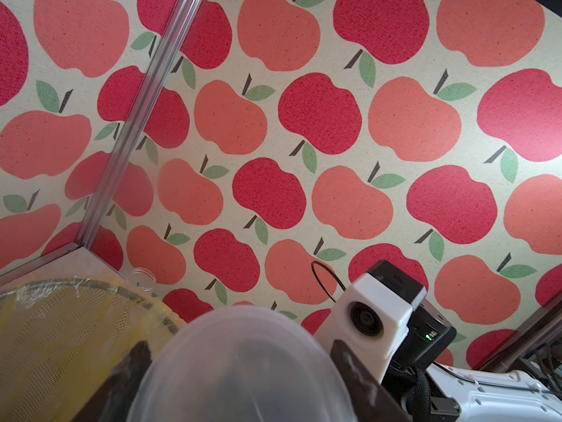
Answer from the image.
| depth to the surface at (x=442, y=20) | 57.0 centimetres |
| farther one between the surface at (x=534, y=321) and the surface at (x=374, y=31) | The surface at (x=534, y=321) |
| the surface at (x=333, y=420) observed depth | 8.4 centimetres |
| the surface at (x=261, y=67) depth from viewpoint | 60.1 centimetres |
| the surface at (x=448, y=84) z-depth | 59.6 centimetres |
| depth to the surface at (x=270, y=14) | 57.8 centimetres |
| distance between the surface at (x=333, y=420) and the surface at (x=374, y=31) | 65.9 centimetres |
